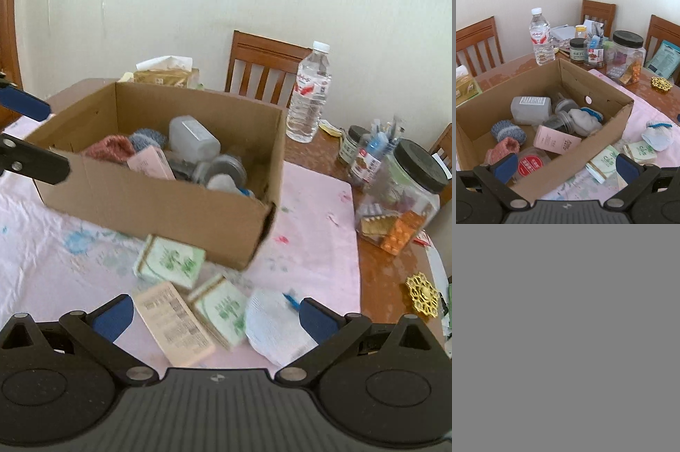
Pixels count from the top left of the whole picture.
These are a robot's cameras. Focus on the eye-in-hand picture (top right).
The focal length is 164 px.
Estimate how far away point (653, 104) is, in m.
0.420
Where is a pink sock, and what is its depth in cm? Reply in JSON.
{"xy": [502, 151], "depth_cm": 26.0}
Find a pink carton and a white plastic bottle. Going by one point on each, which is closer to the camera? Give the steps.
Pink carton: pixel (556, 140), depth ≈ 28.4 cm
White plastic bottle: pixel (531, 109), depth ≈ 34.4 cm
Depths: 28.4 < 34.4
Closer: pink carton
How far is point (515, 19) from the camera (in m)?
1.125
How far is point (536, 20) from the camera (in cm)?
44.7
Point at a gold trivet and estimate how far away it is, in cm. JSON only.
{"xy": [661, 83], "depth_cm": 46.9}
